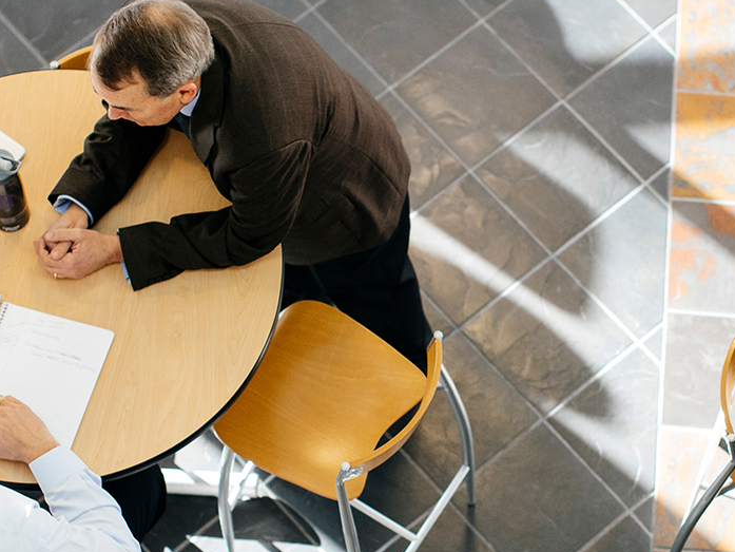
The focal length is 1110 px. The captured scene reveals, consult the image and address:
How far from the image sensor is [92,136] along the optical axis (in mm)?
2666

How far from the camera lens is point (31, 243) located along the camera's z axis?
2662 mm

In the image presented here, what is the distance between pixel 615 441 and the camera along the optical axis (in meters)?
3.36

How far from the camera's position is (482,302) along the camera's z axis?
3.60m

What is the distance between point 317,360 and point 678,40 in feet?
6.39

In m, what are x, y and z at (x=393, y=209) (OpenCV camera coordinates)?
(0.07, -0.16, 2.77)

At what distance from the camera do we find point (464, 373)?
3508mm

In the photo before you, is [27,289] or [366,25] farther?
[366,25]

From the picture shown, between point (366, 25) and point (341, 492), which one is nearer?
point (341, 492)

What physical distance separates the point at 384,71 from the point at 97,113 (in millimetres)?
1379

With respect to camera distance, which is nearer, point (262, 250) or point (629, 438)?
point (262, 250)

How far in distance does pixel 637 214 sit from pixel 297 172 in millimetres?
1620

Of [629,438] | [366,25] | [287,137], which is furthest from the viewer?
[366,25]

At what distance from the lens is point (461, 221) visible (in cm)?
372

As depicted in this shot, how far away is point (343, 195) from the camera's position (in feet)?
8.57

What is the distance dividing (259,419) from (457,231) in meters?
1.21

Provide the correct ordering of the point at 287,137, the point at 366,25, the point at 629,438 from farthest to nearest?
the point at 366,25 > the point at 629,438 > the point at 287,137

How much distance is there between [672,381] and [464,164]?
1023mm

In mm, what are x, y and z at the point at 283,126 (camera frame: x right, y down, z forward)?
(-167, -306, 2318)

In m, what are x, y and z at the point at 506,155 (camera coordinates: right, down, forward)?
(0.48, -0.41, 3.78)

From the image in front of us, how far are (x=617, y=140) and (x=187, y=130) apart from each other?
168 cm

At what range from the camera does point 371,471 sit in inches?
135

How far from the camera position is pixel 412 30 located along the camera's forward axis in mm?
4009
